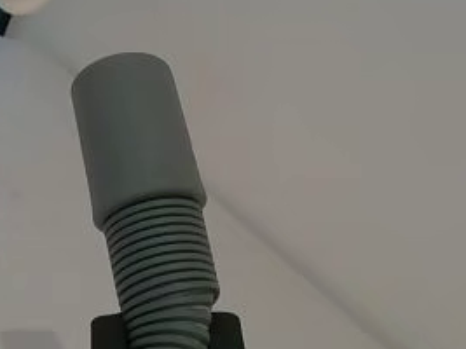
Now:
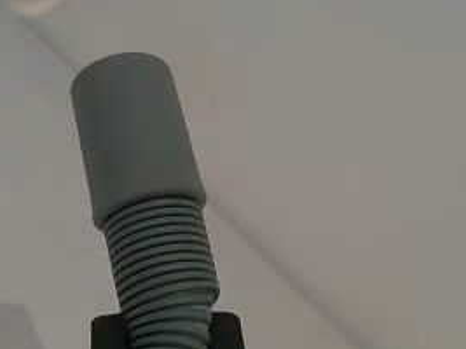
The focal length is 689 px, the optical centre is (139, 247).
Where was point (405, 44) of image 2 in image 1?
[426, 52]
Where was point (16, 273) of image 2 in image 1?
[42, 297]
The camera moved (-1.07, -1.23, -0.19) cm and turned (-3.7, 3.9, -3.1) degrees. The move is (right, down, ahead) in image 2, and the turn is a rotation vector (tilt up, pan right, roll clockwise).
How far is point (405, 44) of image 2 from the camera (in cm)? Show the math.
In image 1: (426, 52)
Lens distortion: small
With the camera's turn undone = (426, 52) rotated by (3.7, -3.9, 3.1) degrees = (389, 23)
Shift in y = 23 − 44 = -21 px
Pixels from centre = 23 − 247 = -224 px
Depth = (focal length × move down − pixels from centre × move ahead) / shift = (689 × (-1.23) − (-224) × (-0.19)) / (-21) = (-847.47 − 42.56) / (-21) = -890.03 / (-21) = 42.4 cm
